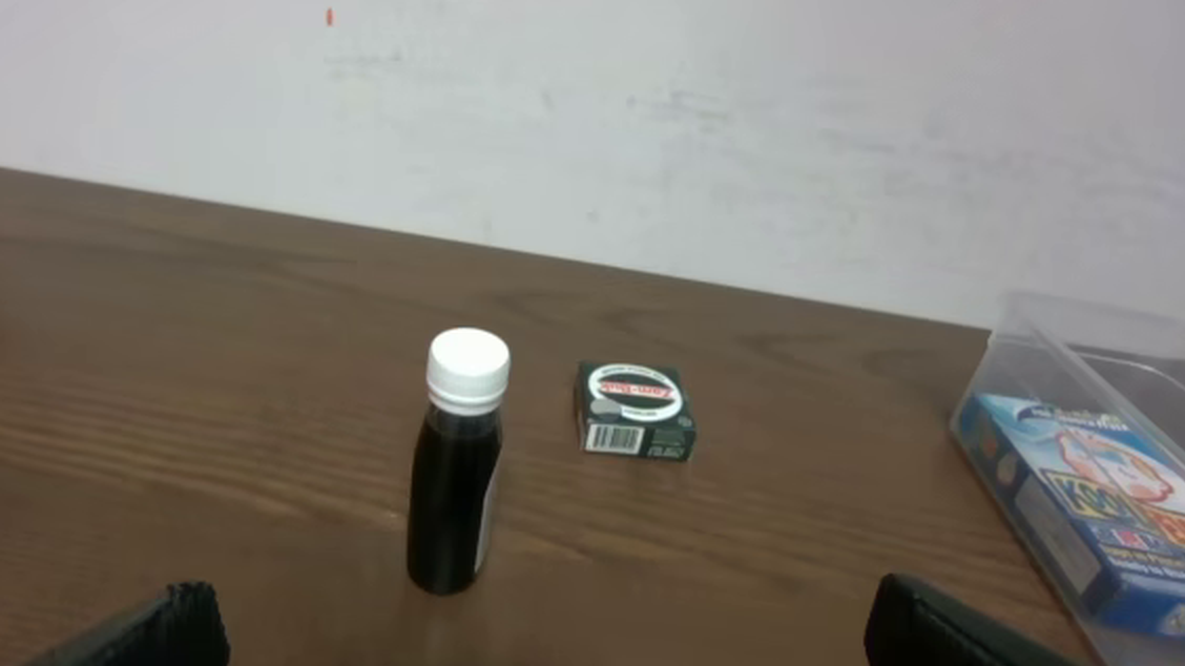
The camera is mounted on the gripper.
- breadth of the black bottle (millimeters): 32
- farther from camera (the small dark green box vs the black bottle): small dark green box
